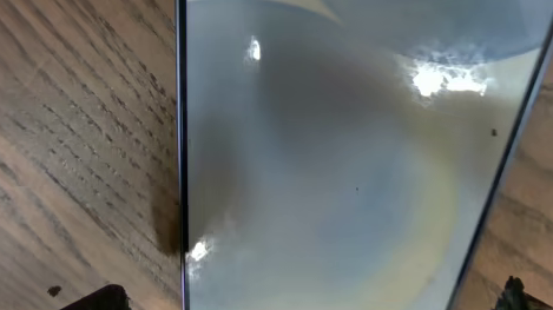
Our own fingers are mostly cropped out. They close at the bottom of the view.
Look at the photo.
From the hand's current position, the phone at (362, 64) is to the right.
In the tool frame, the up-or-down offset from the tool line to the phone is 6 centimeters up.
